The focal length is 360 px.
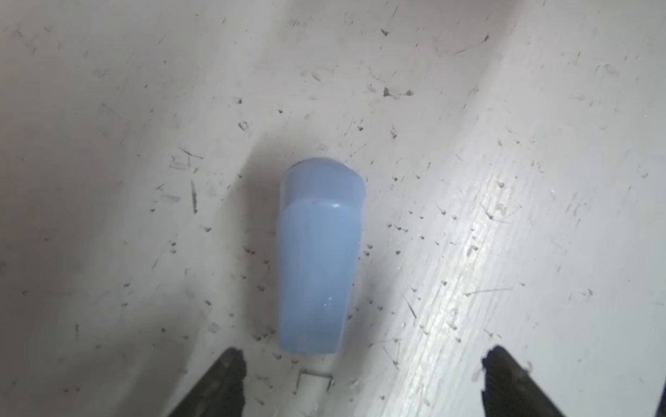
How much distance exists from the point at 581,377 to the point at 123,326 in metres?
0.179

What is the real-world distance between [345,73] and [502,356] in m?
0.110

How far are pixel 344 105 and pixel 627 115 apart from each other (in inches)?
5.21

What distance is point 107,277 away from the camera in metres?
0.143

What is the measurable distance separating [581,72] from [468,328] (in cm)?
12.0

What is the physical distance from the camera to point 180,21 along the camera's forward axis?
0.144 metres

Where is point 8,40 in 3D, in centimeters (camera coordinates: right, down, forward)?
(-12.2, -6.0, 14.2)

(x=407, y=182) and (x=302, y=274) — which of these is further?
(x=407, y=182)

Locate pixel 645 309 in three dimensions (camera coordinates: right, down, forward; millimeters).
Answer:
(137, 41, 153)

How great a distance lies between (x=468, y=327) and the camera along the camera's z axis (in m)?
0.149

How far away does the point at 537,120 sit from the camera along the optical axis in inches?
5.95

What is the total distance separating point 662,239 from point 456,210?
9.8 centimetres

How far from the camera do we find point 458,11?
15.0cm

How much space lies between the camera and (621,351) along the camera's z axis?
0.152 metres

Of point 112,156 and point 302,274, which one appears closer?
point 302,274

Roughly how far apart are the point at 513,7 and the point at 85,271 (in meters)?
0.203

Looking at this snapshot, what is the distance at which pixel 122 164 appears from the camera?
0.143 metres

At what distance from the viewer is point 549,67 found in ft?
0.498

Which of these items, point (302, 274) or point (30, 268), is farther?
point (30, 268)

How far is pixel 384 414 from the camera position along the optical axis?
147 millimetres

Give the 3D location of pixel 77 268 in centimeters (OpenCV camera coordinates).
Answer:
(-9.1, 1.9, 14.2)
